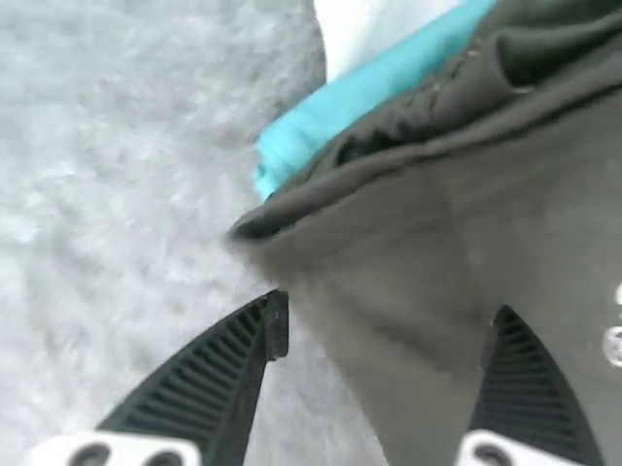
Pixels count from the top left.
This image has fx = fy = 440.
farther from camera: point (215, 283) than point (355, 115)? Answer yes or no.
Yes.

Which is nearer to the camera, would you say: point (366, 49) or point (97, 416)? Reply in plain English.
Point (366, 49) is closest.

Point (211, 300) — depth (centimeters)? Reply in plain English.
Estimated at 19.1 centimetres.

